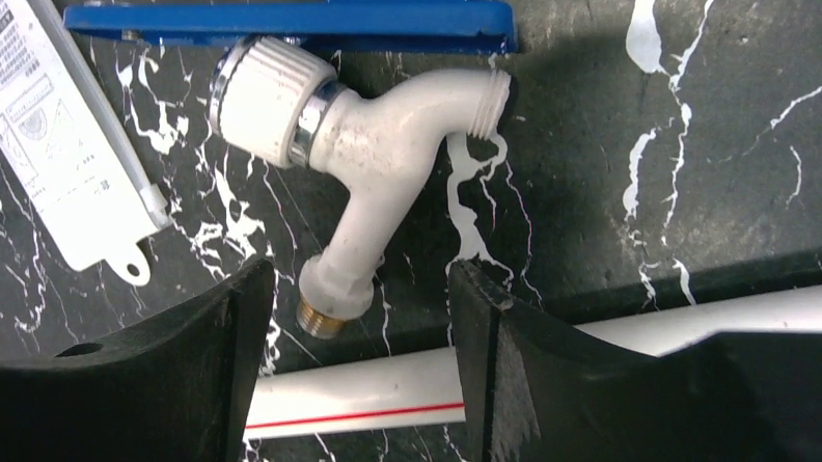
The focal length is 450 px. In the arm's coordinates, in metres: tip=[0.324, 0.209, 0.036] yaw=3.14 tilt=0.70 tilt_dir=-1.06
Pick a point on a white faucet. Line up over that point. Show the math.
White faucet: at (289, 114)
Spot straight below the gripper: (364, 266)
Error right in the image ≈ -0.015 m
Error up in the image ≈ 0.051 m
Image right, in the arm's axes = (cos(yaw), sin(yaw)) = (cos(3.14), sin(3.14)) = (-1.000, 0.002)
Image up, in the arm's axes = (-sin(yaw), cos(yaw)) = (-0.002, -1.000)
Move = error right * image right + error up * image up = -0.015 * (-1.000, 0.002) + 0.051 * (-0.002, -1.000) = (0.015, -0.051) m
New position = tip + move = (0.324, 0.209) + (0.015, -0.051) = (0.339, 0.158) m
Distance to move = sqrt(0.015^2 + (-0.051)^2) = 0.053 m
Already lined up (within 0.02 m)? 0.053 >= 0.02, so no
